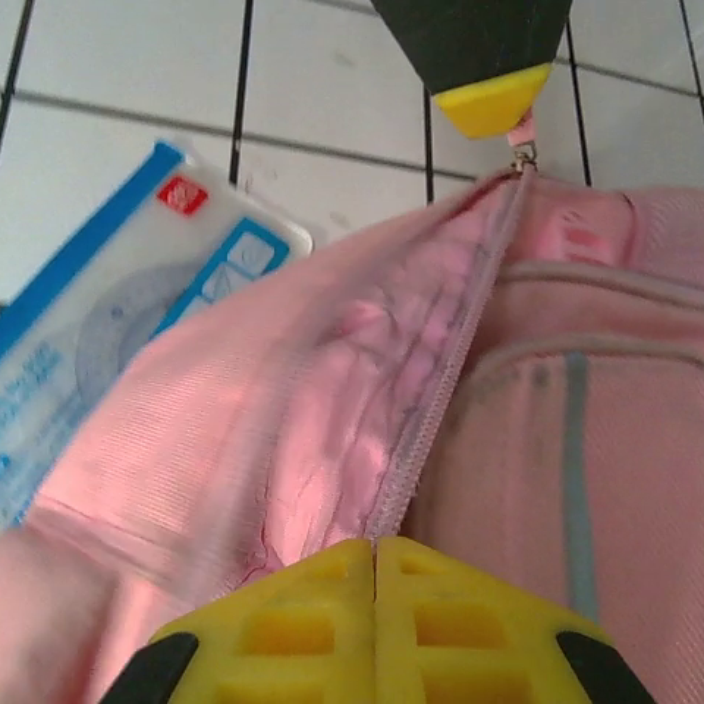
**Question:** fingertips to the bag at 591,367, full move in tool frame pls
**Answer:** Right 3.7 in, down 1.5 in, forward 5.7 in

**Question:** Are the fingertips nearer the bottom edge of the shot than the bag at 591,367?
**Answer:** Yes

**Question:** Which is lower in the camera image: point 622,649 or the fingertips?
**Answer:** Point 622,649

